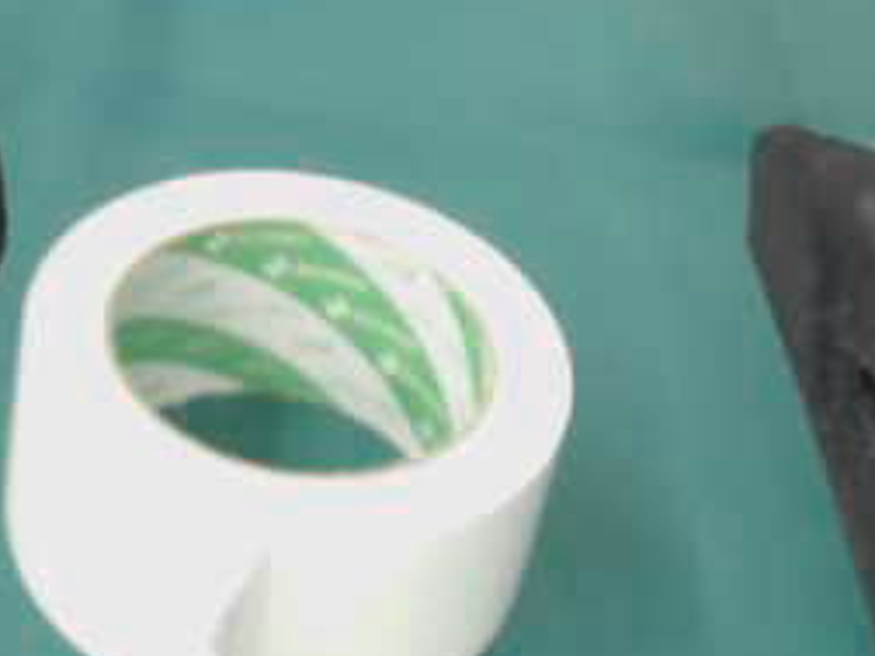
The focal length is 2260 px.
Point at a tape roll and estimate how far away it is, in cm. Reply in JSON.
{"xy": [251, 591], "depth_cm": 44.9}
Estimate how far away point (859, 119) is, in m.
0.71
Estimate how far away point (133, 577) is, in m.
0.46
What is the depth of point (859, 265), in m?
0.13
